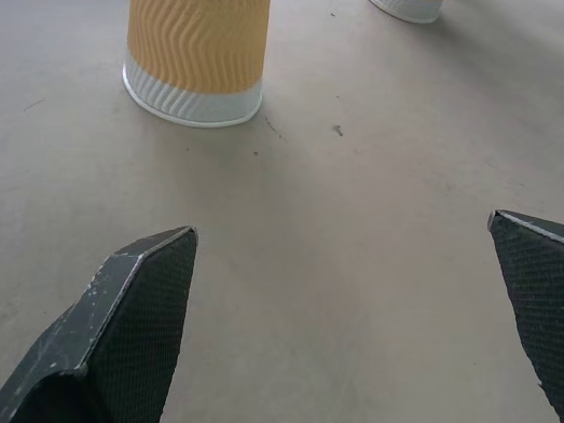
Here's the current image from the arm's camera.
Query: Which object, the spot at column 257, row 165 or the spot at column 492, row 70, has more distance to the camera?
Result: The spot at column 492, row 70.
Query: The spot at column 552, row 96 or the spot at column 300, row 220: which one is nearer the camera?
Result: The spot at column 300, row 220.
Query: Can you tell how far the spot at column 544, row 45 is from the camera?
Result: 37.7 cm.
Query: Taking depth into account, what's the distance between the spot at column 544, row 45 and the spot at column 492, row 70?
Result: 10.3 cm.
